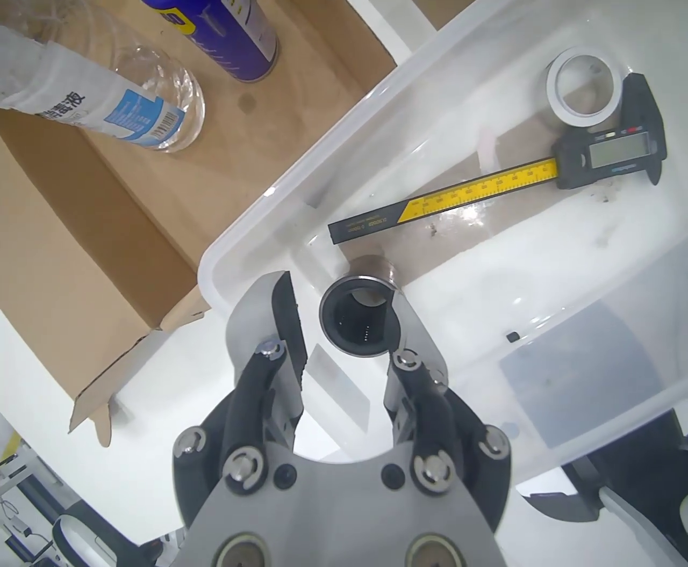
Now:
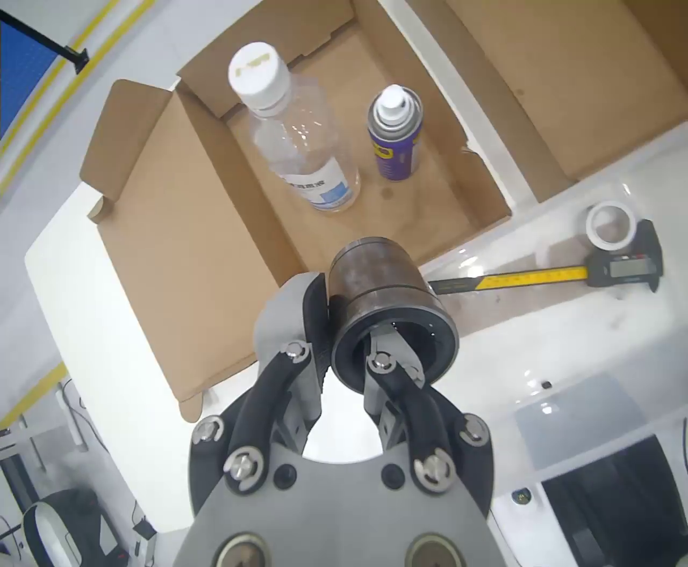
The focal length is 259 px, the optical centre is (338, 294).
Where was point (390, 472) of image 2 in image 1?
on the gripper
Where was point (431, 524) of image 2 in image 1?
on the gripper
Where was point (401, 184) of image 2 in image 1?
[263, 85]
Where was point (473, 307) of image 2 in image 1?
[402, 248]
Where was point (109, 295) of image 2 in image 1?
out of view
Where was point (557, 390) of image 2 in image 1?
[530, 341]
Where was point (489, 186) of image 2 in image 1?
[367, 37]
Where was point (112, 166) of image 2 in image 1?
out of view
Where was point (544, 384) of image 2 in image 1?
[509, 336]
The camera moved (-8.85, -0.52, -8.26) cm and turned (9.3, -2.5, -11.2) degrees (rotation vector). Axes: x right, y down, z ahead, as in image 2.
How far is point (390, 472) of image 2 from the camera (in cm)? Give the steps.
Match in image 1: it moves with the camera, so can't triangulate
Depth by eye ≈ 6.2 cm
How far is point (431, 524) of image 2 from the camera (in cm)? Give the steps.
Match in image 1: it moves with the camera, so can't triangulate
Depth by eye ≈ 5.1 cm
